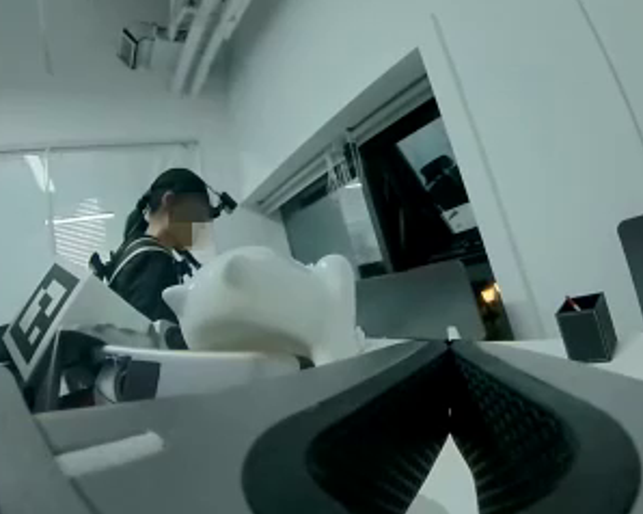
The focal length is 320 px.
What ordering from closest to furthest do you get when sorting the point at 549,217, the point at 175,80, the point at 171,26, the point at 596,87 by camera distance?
the point at 596,87
the point at 549,217
the point at 171,26
the point at 175,80

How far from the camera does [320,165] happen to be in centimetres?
190.2

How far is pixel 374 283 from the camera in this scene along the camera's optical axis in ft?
3.994

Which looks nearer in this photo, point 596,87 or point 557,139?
point 596,87

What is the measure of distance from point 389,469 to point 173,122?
3.008 meters

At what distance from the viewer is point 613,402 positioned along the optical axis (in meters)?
0.055

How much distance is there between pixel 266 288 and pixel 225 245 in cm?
265.5

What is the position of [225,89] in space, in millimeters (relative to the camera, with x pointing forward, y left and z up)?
(2737, 916, 1380)

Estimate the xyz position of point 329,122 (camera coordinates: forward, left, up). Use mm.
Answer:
(1520, -9, 637)

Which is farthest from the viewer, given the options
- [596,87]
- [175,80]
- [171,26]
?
[175,80]

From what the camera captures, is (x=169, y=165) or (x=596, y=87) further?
(x=169, y=165)

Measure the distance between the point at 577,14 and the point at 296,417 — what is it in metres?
1.000

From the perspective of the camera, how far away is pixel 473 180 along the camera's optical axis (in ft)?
3.009

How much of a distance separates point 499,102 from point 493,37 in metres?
0.212

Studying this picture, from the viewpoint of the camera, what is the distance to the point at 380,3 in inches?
42.20

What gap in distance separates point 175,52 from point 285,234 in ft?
5.624

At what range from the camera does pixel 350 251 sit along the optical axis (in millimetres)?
2134

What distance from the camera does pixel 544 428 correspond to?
0.062 m

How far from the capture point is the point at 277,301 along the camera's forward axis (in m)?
0.152

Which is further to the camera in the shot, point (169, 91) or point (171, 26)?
point (169, 91)

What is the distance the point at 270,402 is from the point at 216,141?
2921mm

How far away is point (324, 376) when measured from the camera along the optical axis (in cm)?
9.9

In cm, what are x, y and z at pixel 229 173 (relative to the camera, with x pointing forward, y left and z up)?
(273.5, 76.3, 64.0)
